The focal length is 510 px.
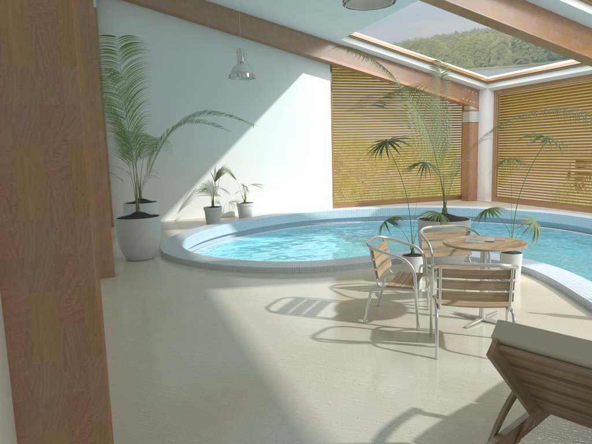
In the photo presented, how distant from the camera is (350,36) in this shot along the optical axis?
40.0ft

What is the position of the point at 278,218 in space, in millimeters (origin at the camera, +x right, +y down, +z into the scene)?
(-408, -87, 11852)

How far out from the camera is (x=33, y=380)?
1776 millimetres

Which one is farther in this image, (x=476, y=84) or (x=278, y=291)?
(x=476, y=84)

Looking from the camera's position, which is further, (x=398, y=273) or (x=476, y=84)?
(x=476, y=84)

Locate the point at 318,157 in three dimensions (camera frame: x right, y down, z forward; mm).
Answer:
(583, -1644, 13079)

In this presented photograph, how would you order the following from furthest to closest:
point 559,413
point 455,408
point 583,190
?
point 583,190 > point 455,408 > point 559,413

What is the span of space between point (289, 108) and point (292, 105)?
0.34 feet

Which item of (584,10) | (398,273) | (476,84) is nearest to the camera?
(398,273)

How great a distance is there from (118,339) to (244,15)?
30.4 ft

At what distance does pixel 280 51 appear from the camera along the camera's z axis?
40.7ft

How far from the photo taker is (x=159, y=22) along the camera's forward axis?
1142 centimetres

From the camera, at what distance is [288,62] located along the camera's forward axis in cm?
1251

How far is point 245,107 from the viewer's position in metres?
12.3

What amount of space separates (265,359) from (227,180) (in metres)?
8.83

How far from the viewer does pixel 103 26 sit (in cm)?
1105

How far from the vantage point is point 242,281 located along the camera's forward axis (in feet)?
20.4

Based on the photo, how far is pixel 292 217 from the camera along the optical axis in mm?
12101

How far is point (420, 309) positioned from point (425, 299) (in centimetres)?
35

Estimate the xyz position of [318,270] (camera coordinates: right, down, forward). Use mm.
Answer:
(294, 629, 6597)

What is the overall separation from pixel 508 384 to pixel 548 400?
248 millimetres

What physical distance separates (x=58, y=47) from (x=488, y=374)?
3244mm

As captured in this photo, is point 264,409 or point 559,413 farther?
point 264,409
